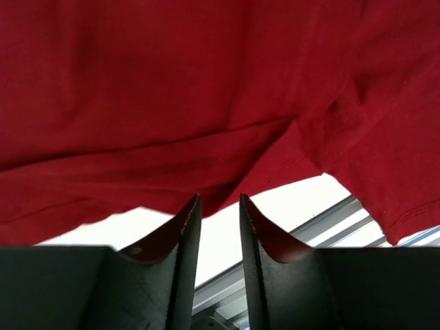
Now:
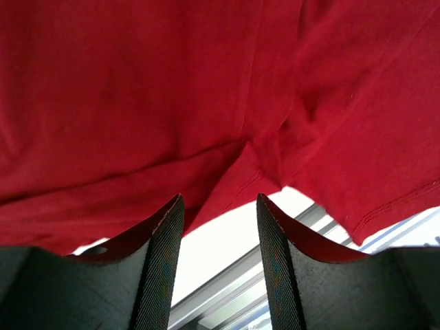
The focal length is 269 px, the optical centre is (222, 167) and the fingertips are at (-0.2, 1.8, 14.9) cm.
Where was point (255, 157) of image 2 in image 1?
[299, 136]
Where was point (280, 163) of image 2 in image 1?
[323, 147]
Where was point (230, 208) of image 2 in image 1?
[269, 186]
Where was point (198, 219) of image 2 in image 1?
[234, 195]
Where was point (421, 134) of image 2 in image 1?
out of view
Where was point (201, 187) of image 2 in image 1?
[242, 161]
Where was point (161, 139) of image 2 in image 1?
[210, 109]
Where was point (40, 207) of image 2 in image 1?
[85, 167]
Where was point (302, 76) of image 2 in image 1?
[358, 56]
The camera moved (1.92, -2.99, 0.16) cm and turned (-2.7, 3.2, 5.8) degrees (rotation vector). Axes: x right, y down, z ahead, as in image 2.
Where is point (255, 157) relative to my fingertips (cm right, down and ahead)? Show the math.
Match in image 1: (299, 136)
Lens distortion: small
Corrected for the turn = (299, 136) rotated by (2.7, -3.2, -5.8) degrees = (279, 117)
Parallax in y = 117 - 157 = -40 px
Pixels from centre = 117 - 167 = -50 px
Depth = (focal length * move down - pixels from centre * move ahead) / parallax = (269 * (-2.99) - (-50) * 0.16) / (-40) = (-804.31 - (-8)) / (-40) = -796.31 / (-40) = 19.9 cm
Right of the camera = (x - centre x) * depth / focal length = (255 - 222) * 19.9 / 269 = 2.4 cm
Down from the camera = (y - centre y) * depth / focal length = (157 - 167) * 19.9 / 269 = -0.7 cm
From the fingertips = (right, down, depth) - fingertips = (2.4, -0.7, 19.9) - (-0.2, 1.8, 14.9) = (2.6, -2.5, 5.0) cm
Would closing now pinch that exact spot? no
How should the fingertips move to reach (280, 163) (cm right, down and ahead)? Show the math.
Match in image 1: (323, 147)
Lens distortion: small
Corrected for the turn = (323, 147) rotated by (2.7, -3.2, -5.8) degrees = (304, 125)
Parallax in y = 125 - 163 = -38 px
Pixels from centre = 125 - 167 = -42 px
Depth = (focal length * move down - pixels from centre * move ahead) / parallax = (269 * (-2.99) - (-42) * 0.16) / (-38) = (-804.31 - (-6.72)) / (-38) = -797.59 / (-38) = 21.0 cm
Right of the camera = (x - centre x) * depth / focal length = (280 - 222) * 21.0 / 269 = 4.5 cm
Down from the camera = (y - centre y) * depth / focal length = (163 - 167) * 21.0 / 269 = -0.3 cm
From the fingertips = (right, down, depth) - fingertips = (4.5, -0.3, 21.0) - (-0.2, 1.8, 14.9) = (4.7, -2.1, 6.1) cm
Would closing now pinch that exact spot? no
